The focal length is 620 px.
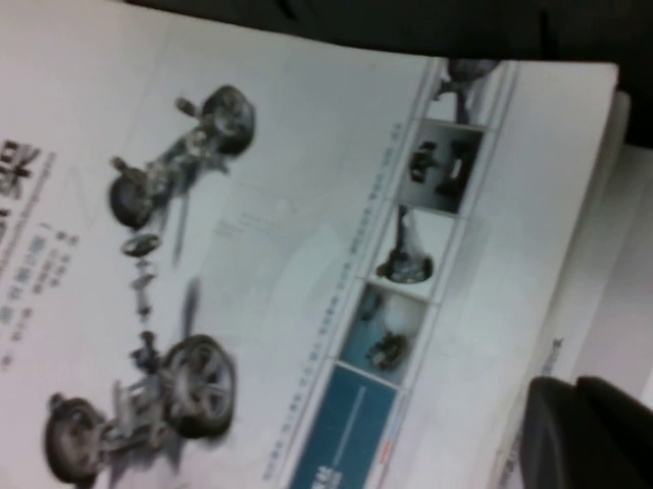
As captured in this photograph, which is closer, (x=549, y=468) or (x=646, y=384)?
(x=549, y=468)

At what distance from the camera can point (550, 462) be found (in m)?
0.102

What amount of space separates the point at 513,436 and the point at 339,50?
0.143 metres

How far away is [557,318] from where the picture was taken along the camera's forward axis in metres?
0.190

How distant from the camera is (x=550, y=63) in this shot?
0.185 meters

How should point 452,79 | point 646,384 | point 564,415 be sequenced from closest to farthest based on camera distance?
point 564,415
point 646,384
point 452,79

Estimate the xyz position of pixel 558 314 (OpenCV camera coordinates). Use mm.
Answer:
(71, 17, 190)

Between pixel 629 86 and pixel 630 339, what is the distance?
0.072m

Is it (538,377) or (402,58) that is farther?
(402,58)

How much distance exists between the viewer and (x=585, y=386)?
11.1 cm

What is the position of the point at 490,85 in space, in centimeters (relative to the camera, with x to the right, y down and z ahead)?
(5.4, -5.6, 20.2)

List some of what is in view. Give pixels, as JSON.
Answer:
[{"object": "book", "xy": [287, 256]}]

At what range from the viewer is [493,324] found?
0.193 metres

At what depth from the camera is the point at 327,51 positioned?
0.225 metres

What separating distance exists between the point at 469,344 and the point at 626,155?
0.075 m

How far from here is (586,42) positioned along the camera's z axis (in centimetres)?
15.4

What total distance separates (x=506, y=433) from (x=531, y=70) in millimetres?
112

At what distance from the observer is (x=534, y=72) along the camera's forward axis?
19.3cm
